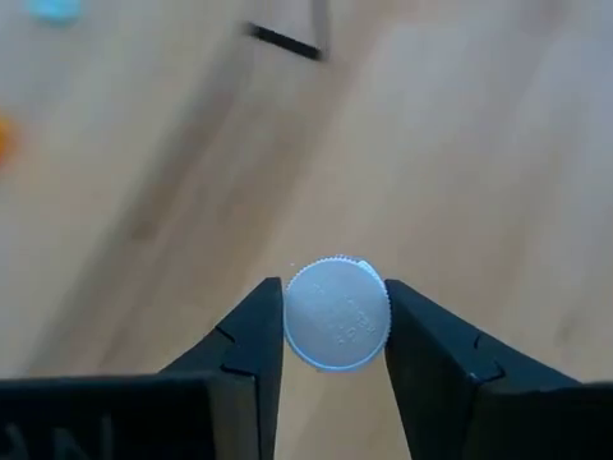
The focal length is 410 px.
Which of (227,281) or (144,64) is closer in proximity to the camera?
(144,64)

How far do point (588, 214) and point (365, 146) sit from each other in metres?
0.19

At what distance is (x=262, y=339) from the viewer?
74 mm

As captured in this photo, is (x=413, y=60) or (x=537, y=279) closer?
(x=537, y=279)

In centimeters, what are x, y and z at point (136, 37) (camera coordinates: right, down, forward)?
(-9.8, -11.1, 23.6)

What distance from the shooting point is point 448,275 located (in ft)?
1.10

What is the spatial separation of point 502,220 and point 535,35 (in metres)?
0.18

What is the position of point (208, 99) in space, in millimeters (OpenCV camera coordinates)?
(-93, -124, 390)

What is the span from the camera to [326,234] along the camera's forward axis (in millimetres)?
350

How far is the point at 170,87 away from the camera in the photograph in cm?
22.6

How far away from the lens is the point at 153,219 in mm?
363

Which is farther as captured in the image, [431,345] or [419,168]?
[419,168]

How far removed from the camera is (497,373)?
0.204ft

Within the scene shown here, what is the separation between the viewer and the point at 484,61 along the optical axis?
37.9 cm

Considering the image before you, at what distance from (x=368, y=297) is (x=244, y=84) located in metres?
0.34

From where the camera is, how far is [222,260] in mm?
350

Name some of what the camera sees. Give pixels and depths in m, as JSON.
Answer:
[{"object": "white cap", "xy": [336, 313], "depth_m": 0.096}]

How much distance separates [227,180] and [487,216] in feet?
0.73
